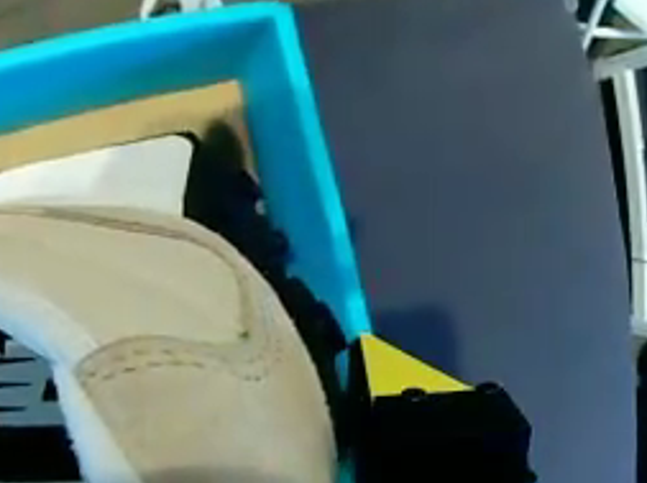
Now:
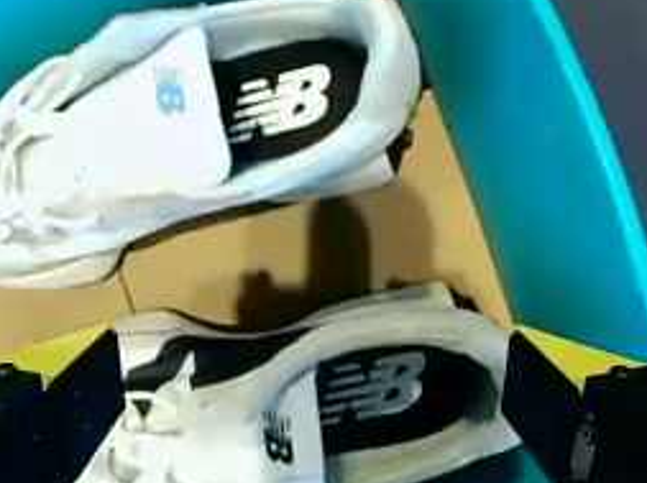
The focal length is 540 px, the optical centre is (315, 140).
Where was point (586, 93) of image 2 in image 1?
[356, 281]
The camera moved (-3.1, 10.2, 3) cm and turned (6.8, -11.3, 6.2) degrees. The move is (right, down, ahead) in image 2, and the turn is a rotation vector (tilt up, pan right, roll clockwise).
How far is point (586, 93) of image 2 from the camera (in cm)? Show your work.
Match in image 1: (356, 281)
Lens distortion: too large to triangulate
Estimated depth ≈ 18.3 cm
